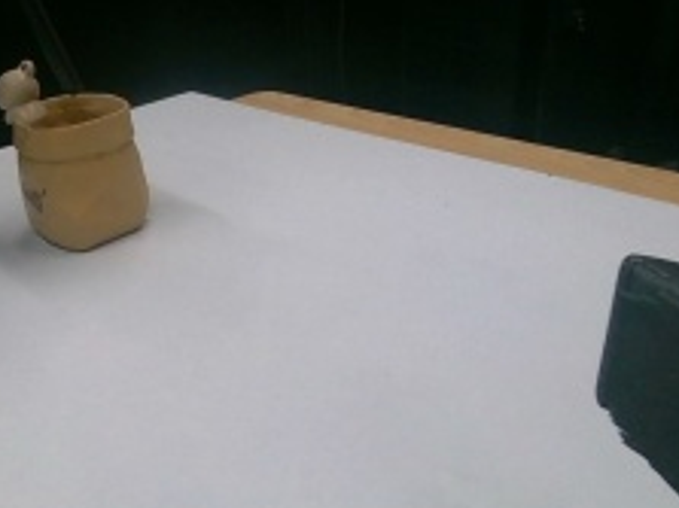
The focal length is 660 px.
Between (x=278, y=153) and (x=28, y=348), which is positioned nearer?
(x=28, y=348)

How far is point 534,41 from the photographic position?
150.7 centimetres

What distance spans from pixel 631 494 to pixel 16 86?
35.3cm

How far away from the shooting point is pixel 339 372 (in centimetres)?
28.1

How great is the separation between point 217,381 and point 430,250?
149mm

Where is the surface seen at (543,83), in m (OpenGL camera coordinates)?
(0.433, 0.373, -1.533)

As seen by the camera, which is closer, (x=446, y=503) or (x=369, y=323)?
(x=446, y=503)

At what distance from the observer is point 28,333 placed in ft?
0.998

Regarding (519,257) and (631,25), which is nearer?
(519,257)

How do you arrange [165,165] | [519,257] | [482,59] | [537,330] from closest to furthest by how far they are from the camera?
[537,330] → [519,257] → [165,165] → [482,59]

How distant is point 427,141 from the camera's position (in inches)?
22.76

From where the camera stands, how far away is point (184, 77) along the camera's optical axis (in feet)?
4.341

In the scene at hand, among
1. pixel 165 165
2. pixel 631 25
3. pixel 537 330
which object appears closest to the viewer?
pixel 537 330

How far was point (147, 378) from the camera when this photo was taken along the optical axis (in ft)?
0.903

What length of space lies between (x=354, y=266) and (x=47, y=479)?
190 millimetres

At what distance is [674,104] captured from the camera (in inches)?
69.71

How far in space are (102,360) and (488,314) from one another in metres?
0.177

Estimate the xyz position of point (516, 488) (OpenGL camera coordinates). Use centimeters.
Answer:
(5.6, -7.6, -23.1)

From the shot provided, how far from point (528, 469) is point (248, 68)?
4.360 ft

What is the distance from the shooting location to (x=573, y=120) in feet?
5.410

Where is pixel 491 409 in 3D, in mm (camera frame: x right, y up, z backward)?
(55, -58, -264)

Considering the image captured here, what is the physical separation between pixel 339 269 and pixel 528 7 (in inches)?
51.61

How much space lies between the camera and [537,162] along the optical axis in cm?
52.5
